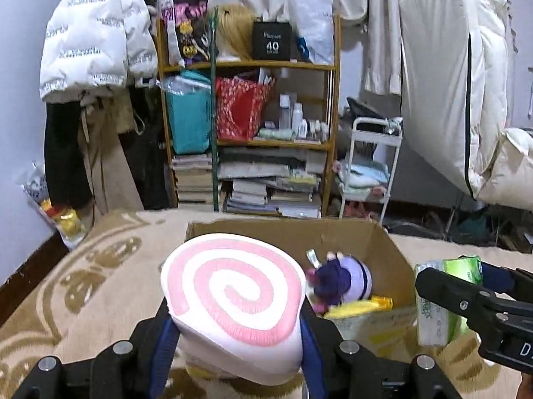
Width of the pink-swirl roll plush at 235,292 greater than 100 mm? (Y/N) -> N
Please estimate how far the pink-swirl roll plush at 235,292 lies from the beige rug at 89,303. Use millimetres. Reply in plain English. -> 323 mm or so.
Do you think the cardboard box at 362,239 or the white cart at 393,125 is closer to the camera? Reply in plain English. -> The cardboard box is closer to the camera.
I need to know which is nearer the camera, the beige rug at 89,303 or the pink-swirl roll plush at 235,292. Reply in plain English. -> The pink-swirl roll plush is in front.
